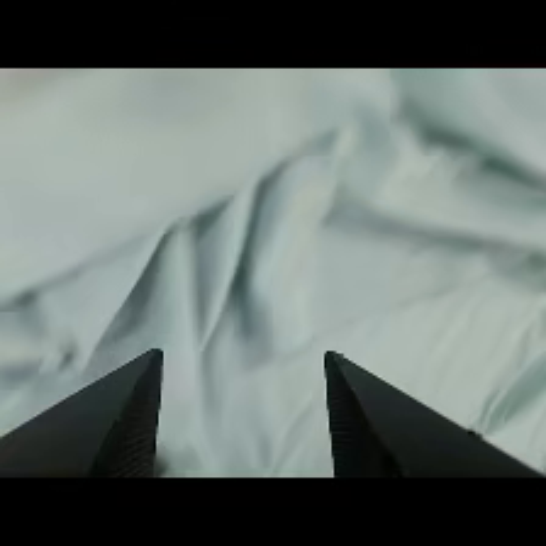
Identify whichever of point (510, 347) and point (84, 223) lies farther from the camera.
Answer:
point (510, 347)
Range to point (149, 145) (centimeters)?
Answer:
27.5 centimetres
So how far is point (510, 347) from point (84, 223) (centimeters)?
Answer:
32.7 centimetres
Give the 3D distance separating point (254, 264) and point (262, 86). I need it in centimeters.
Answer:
9.2 centimetres
